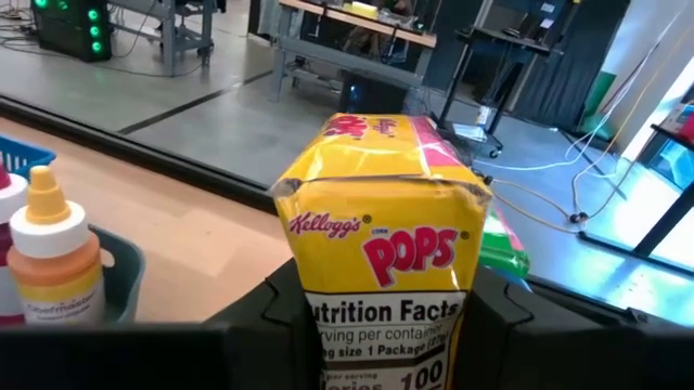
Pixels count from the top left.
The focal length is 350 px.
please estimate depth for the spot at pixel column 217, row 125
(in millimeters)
Roughly 2443mm from the viewpoint.

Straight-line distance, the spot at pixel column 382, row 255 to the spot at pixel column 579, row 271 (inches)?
About 96.0in.

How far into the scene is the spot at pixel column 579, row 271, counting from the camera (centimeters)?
Around 204.2cm.

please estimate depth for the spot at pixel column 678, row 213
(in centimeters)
The depth is 216.9cm.

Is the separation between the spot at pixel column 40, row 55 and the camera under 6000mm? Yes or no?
Yes

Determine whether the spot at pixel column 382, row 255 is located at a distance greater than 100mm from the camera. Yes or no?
No

